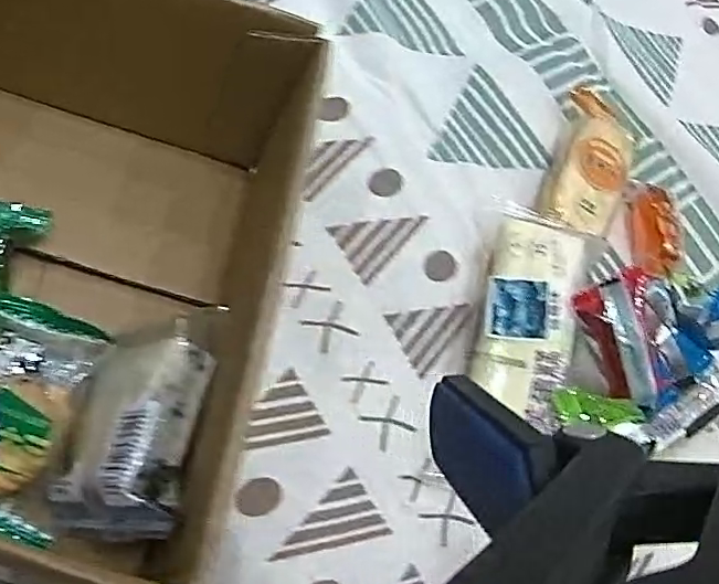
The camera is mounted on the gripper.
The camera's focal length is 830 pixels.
Operator: Is the spot at x=484, y=346 at a shallower depth than the spot at x=484, y=62? Answer in JSON.
Robot: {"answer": true}
Operator: Is the spot at x=28, y=170 at a shallower depth than the spot at x=699, y=78? Answer in JSON.
Robot: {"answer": true}
Operator: Is the spot at x=203, y=48 at a shallower depth than the spot at x=415, y=216? Answer in JSON.
Robot: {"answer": true}
Operator: i need the depth for the spot at x=101, y=213
(Unit: cm) Answer in JSON.
Robot: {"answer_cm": 31}
Operator: How far is the spot at x=699, y=78 located from the spot at x=484, y=62? (Unit: cm) Answer in JSON.
Robot: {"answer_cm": 17}
Operator: Any idea how far the spot at x=28, y=170 is from the spot at x=484, y=346? (Unit: cm) Answer in JSON.
Robot: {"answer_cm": 20}
